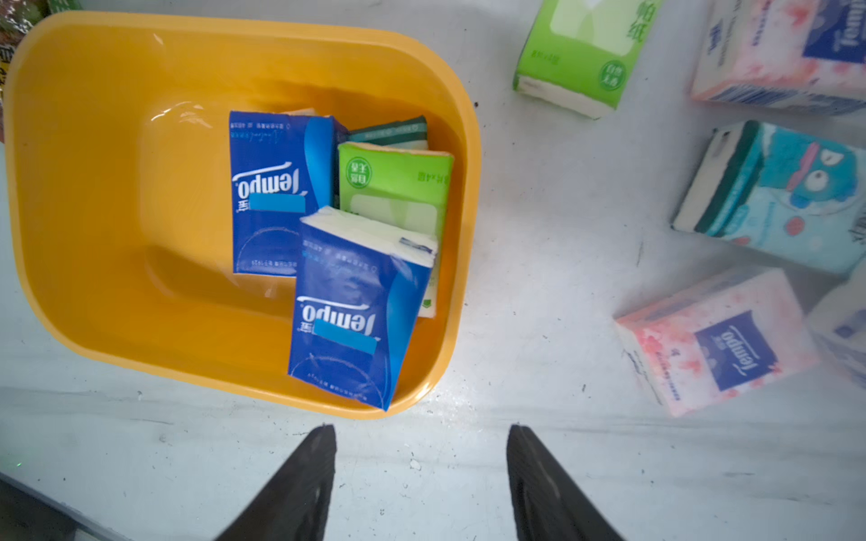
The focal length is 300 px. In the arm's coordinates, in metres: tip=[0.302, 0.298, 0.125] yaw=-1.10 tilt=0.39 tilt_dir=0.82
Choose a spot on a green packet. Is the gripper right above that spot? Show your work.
Green packet: pixel (398, 187)
Going straight down, the gripper lands at: (438, 375)
Error right in the picture ≈ -0.019 m
Error up in the picture ≈ 0.080 m
Picture right, in the arm's axes = (cos(yaw), sin(yaw)) = (cos(-1.10), sin(-1.10)) = (0.454, -0.891)
Picture up, in the arm's axes = (-sin(yaw), cos(yaw)) = (0.891, 0.454)
Move = error right × picture right + error up × picture up = -0.019 × (0.454, -0.891) + 0.080 × (0.891, 0.454) = (0.063, 0.053) m
New position = tip + move = (0.302, 0.298) + (0.063, 0.053) = (0.365, 0.351) m
Distance to move = √(0.063² + 0.053²) = 0.082 m
Lined up (within 0.02 m)? 0.082 ≥ 0.02, so no
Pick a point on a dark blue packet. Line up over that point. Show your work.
Dark blue packet: pixel (351, 318)
Going straight down, the gripper lands at: (438, 375)
Error right in the picture ≈ -0.035 m
Error up in the picture ≈ 0.029 m
Picture right, in the arm's axes = (cos(yaw), sin(yaw)) = (cos(-1.10), sin(-1.10)) = (0.454, -0.891)
Picture up, in the arm's axes = (-sin(yaw), cos(yaw)) = (0.891, 0.454)
Move = error right × picture right + error up × picture up = -0.035 × (0.454, -0.891) + 0.029 × (0.891, 0.454) = (0.010, 0.044) m
New position = tip + move = (0.302, 0.298) + (0.010, 0.044) = (0.312, 0.342) m
Distance to move = √(0.010² + 0.044²) = 0.045 m
Lined up already (within 0.02 m)? 0.045 ≥ 0.02, so no
